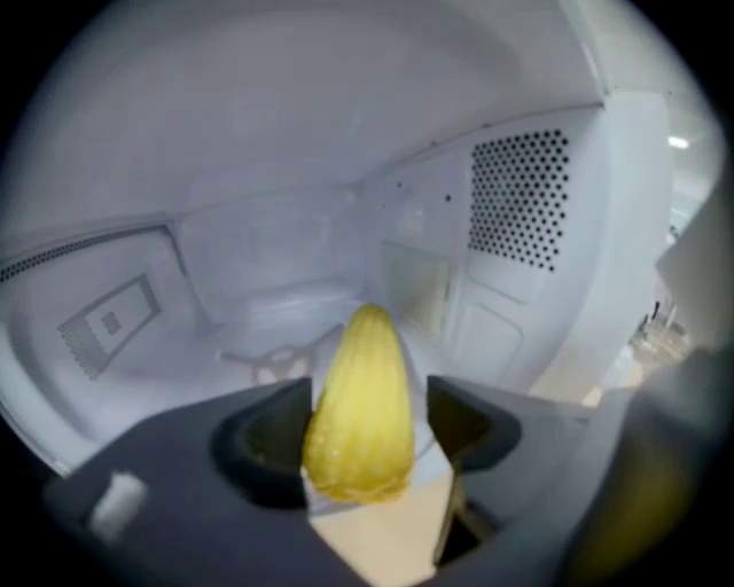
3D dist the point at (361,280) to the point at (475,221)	0.207 m
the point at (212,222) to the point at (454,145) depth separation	0.102 m
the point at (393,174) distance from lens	0.138 m
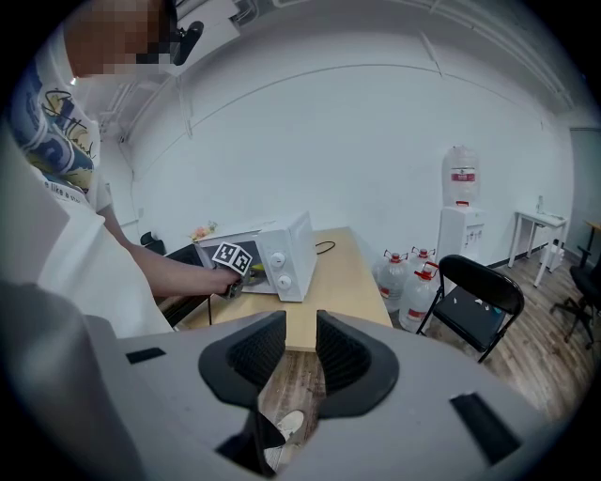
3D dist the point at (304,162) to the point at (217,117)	0.997 m
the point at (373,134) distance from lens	0.859 m
